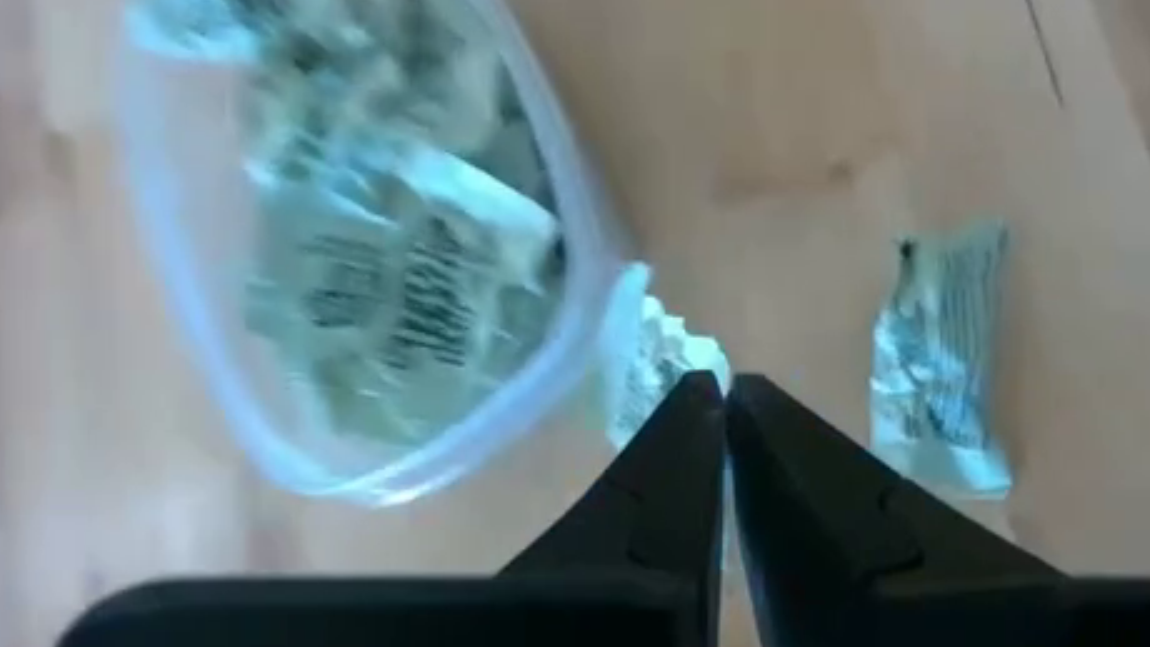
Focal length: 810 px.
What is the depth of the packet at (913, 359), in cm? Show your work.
True size: about 2.2 cm
Endpoints: (872, 360), (987, 359)
Apparent size = sqrt((987 - 872)^2 + (360 - 359)^2) = 115 px
Depth = focal length * true size / apparent size = 810 * 2.2 / 115 = 15.5 cm
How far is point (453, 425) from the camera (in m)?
0.162
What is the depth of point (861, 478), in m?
0.074
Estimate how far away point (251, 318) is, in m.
0.173
